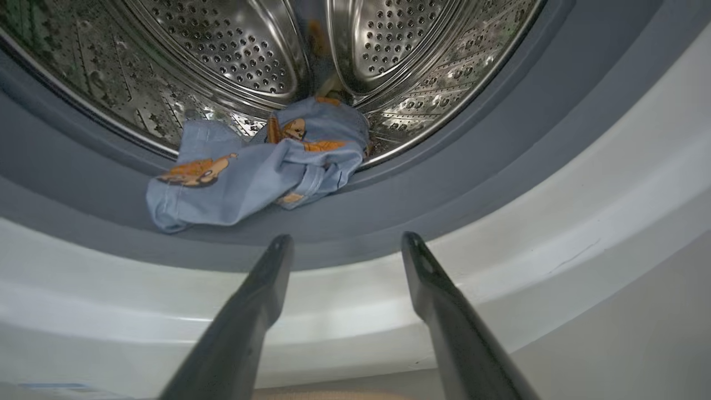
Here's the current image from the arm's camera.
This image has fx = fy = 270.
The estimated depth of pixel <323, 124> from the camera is 0.305 metres.
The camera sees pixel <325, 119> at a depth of 0.310 metres.
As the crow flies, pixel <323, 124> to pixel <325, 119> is 0.008 metres.
